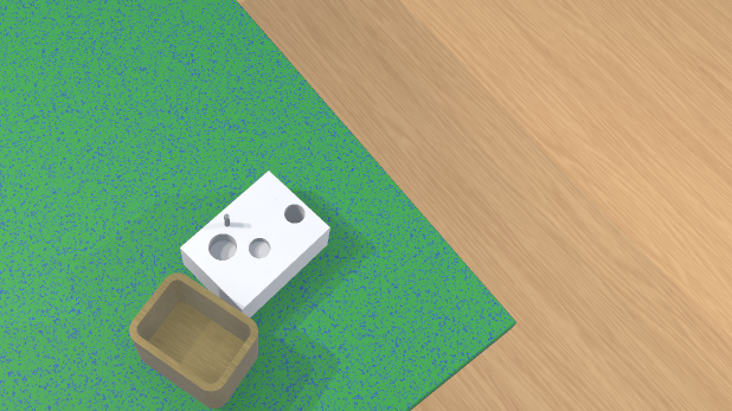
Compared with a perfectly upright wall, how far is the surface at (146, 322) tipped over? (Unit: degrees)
1
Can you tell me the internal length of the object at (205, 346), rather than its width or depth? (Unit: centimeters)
11.1
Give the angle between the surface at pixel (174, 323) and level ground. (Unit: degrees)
0
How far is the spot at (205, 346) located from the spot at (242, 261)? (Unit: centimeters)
11.2
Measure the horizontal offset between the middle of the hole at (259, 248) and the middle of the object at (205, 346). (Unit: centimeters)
13.2
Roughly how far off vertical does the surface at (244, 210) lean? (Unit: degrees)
90
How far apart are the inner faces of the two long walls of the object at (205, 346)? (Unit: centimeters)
7.7
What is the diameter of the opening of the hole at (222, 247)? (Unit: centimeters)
3.5
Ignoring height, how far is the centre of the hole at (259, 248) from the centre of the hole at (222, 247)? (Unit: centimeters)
4.5
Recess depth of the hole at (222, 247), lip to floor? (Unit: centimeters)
2.3
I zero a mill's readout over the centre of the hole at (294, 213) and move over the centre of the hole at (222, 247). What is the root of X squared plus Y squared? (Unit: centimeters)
9.8
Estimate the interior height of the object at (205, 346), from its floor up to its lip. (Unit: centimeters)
8.2
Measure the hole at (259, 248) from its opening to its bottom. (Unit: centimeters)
1.1
